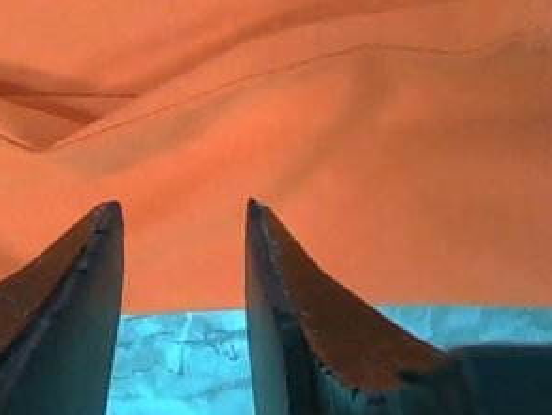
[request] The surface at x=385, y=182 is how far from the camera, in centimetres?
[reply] Approximately 22.5 cm.
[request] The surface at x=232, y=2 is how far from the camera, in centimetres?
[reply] Approximately 21.3 cm.
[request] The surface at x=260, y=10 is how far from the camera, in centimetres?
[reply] Approximately 21.2 cm.
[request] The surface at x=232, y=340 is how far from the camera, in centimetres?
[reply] Approximately 25.5 cm.
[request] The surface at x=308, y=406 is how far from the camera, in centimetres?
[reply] Approximately 6.5 cm.
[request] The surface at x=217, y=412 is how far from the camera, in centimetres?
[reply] Approximately 26.6 cm.
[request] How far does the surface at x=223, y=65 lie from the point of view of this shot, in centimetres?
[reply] Looks like 21.8 cm.
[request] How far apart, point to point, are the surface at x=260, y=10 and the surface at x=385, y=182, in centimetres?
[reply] Best guess: 6.3 cm.
